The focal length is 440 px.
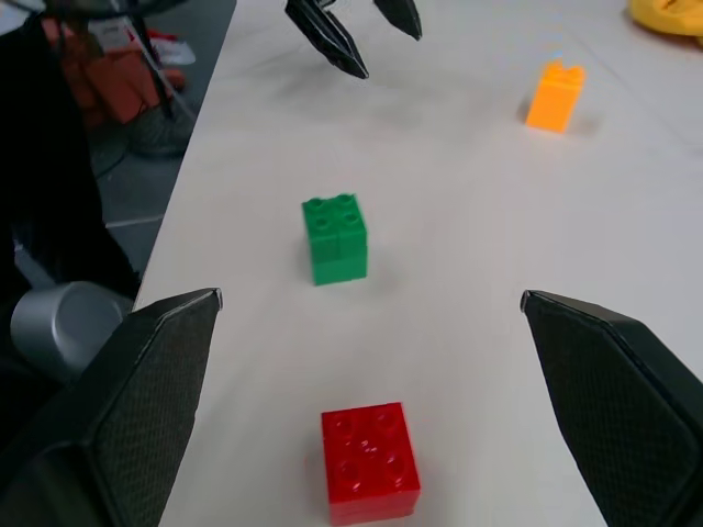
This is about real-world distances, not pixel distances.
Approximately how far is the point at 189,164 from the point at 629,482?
1.079 feet

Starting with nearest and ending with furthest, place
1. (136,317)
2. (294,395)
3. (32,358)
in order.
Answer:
(136,317)
(294,395)
(32,358)

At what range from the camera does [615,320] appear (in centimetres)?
7.4

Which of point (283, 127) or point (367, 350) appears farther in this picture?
point (283, 127)

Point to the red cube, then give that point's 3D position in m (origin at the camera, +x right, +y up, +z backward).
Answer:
(370, 461), at (0.008, -0.068, -0.147)

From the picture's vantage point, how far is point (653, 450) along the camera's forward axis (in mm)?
60

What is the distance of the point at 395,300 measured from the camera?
23.7 centimetres

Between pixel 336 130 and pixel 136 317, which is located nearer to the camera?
pixel 136 317

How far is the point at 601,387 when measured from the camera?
7.2 cm

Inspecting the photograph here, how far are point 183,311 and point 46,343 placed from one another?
0.342 metres

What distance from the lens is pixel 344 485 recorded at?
5.56 inches

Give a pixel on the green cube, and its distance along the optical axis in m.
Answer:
[336,238], 0.223 m

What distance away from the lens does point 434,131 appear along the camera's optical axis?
34.9cm

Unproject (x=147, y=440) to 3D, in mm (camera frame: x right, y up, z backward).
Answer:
(-30, -27, -65)

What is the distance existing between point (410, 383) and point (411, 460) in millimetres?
54

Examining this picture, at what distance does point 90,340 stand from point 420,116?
0.335m

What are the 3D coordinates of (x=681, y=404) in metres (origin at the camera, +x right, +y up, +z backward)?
(0.045, -0.019, -0.057)

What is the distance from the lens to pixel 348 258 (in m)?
0.234

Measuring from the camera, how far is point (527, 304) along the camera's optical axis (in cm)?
9.9
